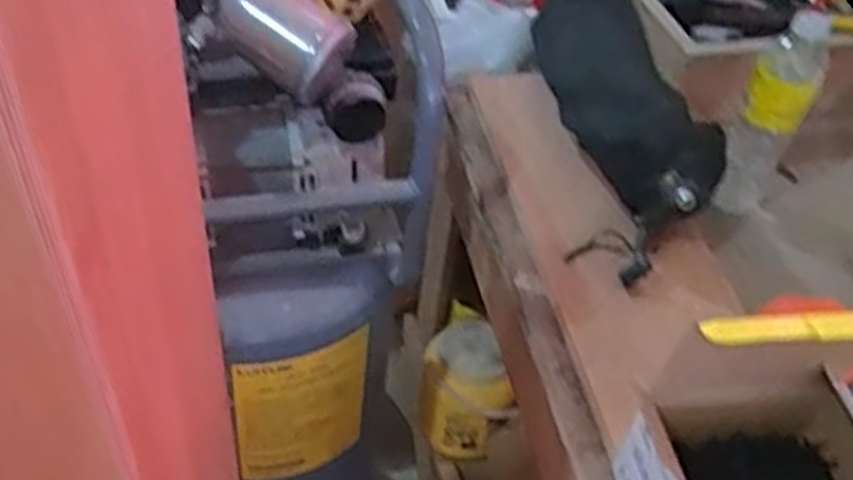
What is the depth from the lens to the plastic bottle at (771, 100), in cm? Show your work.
Edge pixels: (817, 11), (726, 212)
Real size across the view ≈ 21.8 cm
Size in pixels = √((817 - 726)² + (212 - 11)²) = 221 px
Focal length ≈ 830 px
Depth = focal length × real size / size in pixels = 830 × 21.8 / 221 = 81.9 cm
